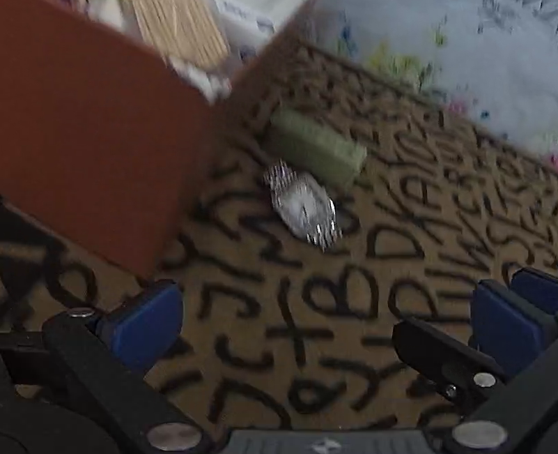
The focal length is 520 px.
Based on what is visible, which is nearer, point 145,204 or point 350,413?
point 145,204

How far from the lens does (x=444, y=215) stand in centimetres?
34.6

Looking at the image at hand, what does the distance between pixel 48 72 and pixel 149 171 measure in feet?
0.171

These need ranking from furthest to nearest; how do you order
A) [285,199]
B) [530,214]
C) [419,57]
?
[419,57] → [530,214] → [285,199]

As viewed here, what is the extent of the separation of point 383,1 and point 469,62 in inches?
4.12

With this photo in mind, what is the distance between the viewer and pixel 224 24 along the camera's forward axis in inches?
10.33

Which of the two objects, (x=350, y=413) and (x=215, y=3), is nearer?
(x=350, y=413)

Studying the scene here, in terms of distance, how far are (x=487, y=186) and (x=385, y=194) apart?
4.63 inches

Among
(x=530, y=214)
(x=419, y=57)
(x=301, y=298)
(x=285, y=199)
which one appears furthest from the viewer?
(x=419, y=57)

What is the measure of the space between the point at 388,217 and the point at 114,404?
27.0 centimetres

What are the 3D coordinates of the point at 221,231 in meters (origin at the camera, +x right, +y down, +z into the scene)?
(-0.030, 0.002, 0.266)

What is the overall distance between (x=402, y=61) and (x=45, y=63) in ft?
1.289

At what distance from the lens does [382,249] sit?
0.991ft

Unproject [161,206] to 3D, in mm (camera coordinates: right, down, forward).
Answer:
(-45, -7, 195)

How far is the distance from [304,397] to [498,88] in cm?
38.7

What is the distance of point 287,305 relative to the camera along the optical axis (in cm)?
25.2

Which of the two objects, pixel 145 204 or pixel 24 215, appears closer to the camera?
pixel 145 204

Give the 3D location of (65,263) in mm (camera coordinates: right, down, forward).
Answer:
(-95, 18, 216)

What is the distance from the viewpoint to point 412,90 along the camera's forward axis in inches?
18.69

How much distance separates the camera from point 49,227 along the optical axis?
222mm

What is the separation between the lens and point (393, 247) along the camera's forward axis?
0.306 metres

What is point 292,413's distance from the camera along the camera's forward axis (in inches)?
8.36

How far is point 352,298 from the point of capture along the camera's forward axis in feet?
0.883
